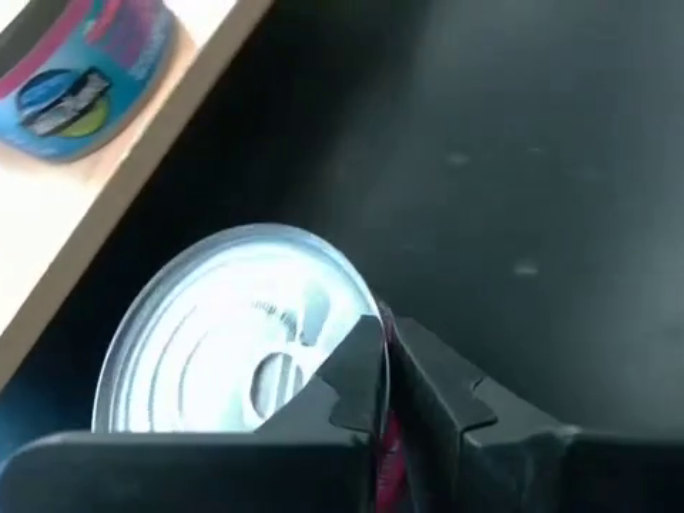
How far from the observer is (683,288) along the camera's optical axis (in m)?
0.101

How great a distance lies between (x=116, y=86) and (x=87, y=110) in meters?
0.011

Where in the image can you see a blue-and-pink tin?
(61, 71)

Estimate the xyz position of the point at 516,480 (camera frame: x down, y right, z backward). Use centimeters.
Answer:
(2.2, 1.7, -4.5)

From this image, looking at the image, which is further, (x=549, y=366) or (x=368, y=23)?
(x=368, y=23)

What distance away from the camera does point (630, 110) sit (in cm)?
11.8

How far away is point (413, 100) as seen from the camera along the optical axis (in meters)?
0.147

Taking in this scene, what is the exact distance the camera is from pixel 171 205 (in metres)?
0.178

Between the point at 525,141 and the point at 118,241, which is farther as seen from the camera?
the point at 118,241

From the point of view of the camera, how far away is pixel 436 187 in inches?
5.28

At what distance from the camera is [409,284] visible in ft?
0.420

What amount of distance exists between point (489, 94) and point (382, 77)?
0.037 metres

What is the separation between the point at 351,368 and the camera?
0.077 metres

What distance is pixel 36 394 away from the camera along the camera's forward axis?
0.177 metres

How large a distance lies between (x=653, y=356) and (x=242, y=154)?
0.140 meters

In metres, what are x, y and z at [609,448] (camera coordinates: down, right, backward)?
(0.015, 0.020, -0.034)

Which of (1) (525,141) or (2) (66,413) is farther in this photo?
(2) (66,413)
